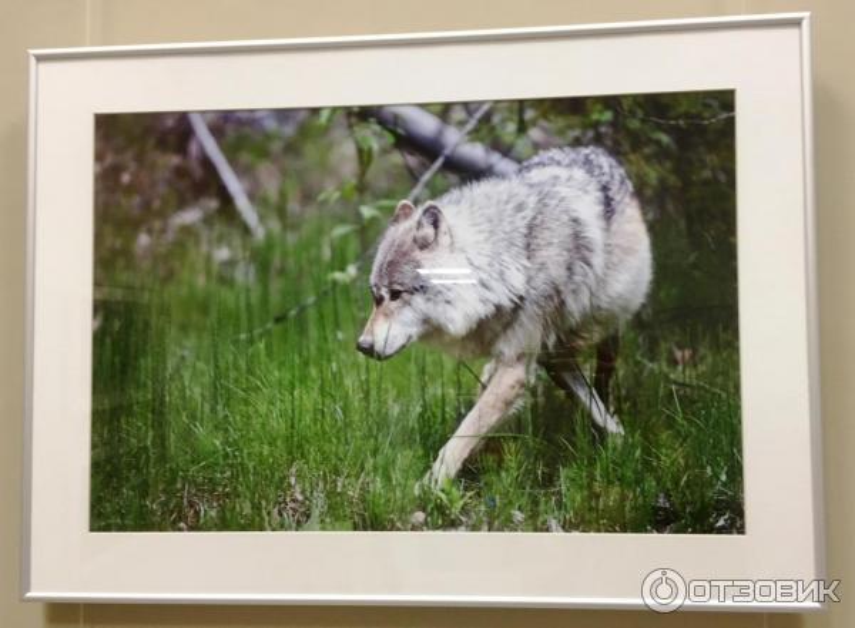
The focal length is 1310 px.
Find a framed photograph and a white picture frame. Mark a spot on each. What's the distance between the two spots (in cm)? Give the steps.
Framed photograph: pixel (428, 322), depth ≈ 116.7 cm
White picture frame: pixel (432, 556), depth ≈ 115.5 cm
Offset in the image plane ≈ 20.6 cm
Depth offset = 116.7 − 115.5 = 1.2 cm
Total distance = √(offset in the image plane² + depth offset²) = √(20.6² + 1.2²) = 20.6 cm
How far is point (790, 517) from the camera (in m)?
1.13
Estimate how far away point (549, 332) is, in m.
1.16
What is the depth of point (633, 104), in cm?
115.6
